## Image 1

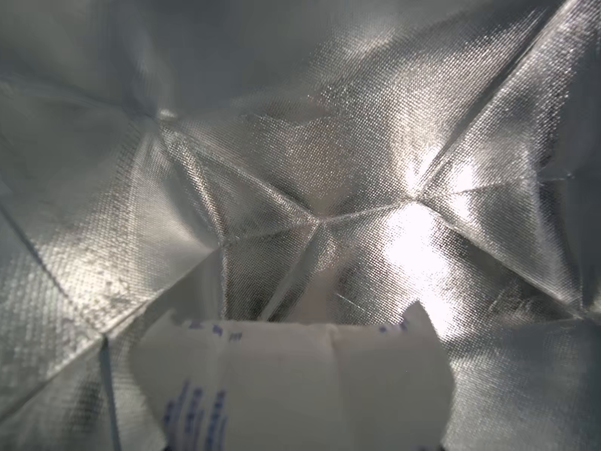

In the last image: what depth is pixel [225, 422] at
6.8 cm
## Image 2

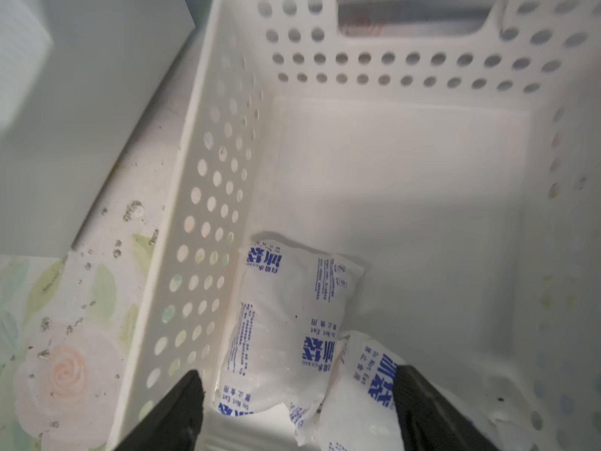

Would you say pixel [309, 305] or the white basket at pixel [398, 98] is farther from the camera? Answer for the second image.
the white basket at pixel [398, 98]
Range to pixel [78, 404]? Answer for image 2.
20.6 cm
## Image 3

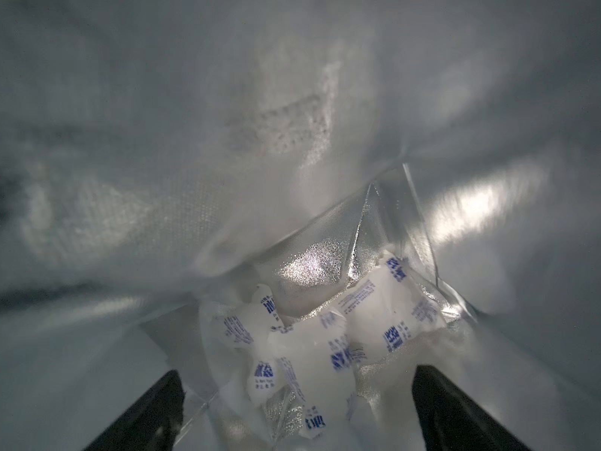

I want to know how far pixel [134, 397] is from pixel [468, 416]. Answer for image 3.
19.0 cm
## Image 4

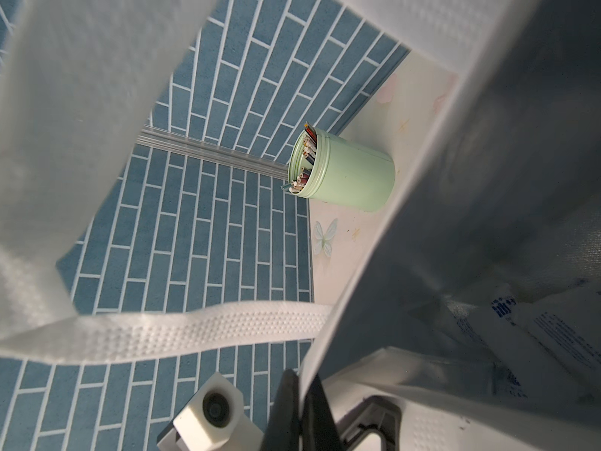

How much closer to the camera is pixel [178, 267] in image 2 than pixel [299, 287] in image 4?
57.9 cm
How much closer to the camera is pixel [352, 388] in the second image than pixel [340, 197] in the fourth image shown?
31.0 cm
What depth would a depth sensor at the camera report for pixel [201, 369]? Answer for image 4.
53.5 cm
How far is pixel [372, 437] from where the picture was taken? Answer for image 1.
6.1 cm
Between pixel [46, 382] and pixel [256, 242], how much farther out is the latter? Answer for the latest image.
28.3 cm
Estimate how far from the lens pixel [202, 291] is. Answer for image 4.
59.5 cm
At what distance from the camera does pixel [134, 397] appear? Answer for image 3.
16.1 cm
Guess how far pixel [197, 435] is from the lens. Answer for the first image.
6.5 cm
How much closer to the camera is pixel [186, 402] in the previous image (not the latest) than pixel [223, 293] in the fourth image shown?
43.0 cm
